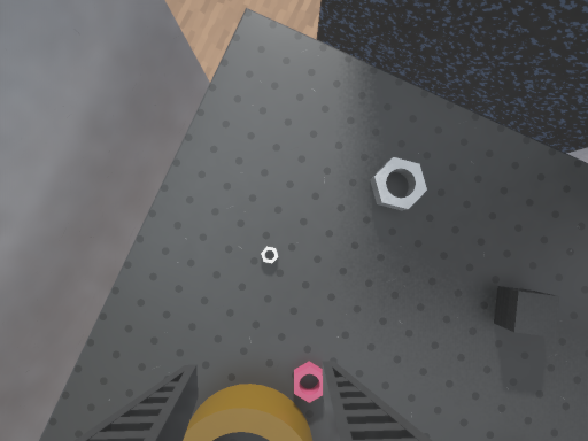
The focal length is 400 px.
Q1. How far is the nut near 411,178 from the fingertips, broken down into sideways, up-down and forward-back?
A) right by 114 mm, down by 66 mm, forward by 206 mm
B) left by 114 mm, up by 66 mm, forward by 206 mm
C) right by 114 mm, up by 66 mm, forward by 206 mm
D) left by 114 mm, down by 66 mm, forward by 206 mm
A1. C

Q2. Point 278,387 is the target. How far do I shift sideways and vertically to align?
A) right by 2 mm, up by 111 mm
B) right by 2 mm, down by 111 mm
A2. B

Q3. In the gripper's frame of reference, is the nut near 308,392 up or down from the jaws' axis, and how much?
A) down by 111 mm
B) up by 111 mm
A3. A

